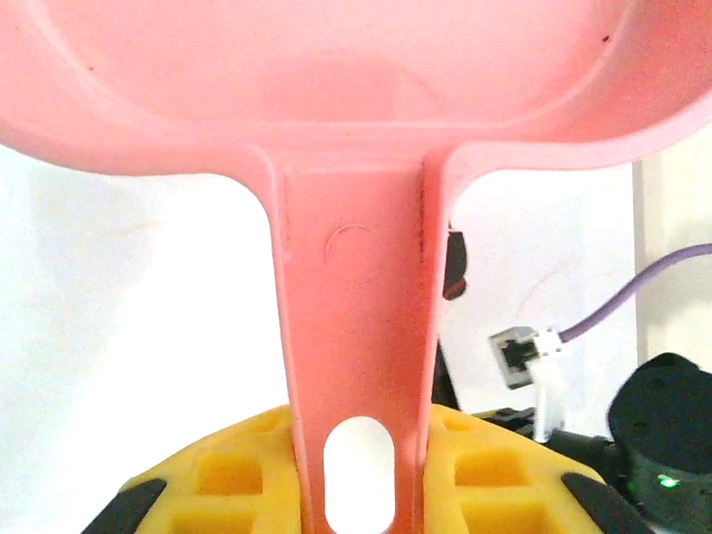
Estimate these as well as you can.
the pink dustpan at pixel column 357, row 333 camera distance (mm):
71
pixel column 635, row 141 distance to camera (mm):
64
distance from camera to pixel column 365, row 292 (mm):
69
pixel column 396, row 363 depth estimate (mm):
72
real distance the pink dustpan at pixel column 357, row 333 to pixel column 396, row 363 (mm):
9
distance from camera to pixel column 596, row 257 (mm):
633
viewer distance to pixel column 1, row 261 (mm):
259
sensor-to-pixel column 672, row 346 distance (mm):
698
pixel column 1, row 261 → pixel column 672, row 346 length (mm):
855
